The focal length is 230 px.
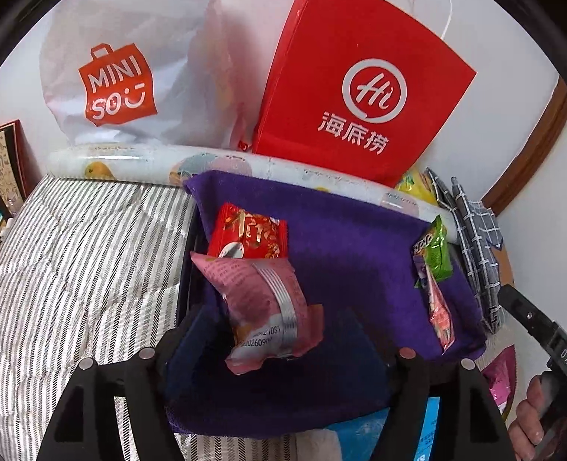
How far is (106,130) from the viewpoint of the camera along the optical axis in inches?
6.98

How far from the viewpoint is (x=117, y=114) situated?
6.63 inches

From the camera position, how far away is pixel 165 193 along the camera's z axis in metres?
0.219

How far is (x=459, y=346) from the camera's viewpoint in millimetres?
196

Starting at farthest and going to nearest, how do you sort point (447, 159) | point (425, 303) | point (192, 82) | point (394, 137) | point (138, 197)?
point (447, 159)
point (394, 137)
point (425, 303)
point (138, 197)
point (192, 82)

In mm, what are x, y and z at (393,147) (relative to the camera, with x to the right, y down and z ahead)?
(150, -115, 273)

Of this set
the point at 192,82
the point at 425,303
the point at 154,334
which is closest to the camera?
the point at 154,334

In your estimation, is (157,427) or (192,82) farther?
(192,82)

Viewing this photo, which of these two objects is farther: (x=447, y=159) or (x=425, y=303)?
(x=447, y=159)

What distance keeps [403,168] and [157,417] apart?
0.365m

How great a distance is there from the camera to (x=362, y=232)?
26.4 centimetres

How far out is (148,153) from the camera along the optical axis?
19.3cm

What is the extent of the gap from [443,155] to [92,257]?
61.8 centimetres

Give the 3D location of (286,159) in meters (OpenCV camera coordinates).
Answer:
(0.004, -0.093, 0.288)

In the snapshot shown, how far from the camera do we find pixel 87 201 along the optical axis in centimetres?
17.5

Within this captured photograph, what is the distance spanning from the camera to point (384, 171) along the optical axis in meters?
0.303

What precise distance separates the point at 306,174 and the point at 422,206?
205 mm

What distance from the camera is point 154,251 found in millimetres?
173

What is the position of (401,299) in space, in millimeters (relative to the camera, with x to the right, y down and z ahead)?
(131, 74, 219)

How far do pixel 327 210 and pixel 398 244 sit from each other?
115 millimetres

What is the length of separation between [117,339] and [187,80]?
0.744ft

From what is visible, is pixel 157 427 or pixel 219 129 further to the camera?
pixel 219 129

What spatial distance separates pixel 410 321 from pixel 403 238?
0.121 metres
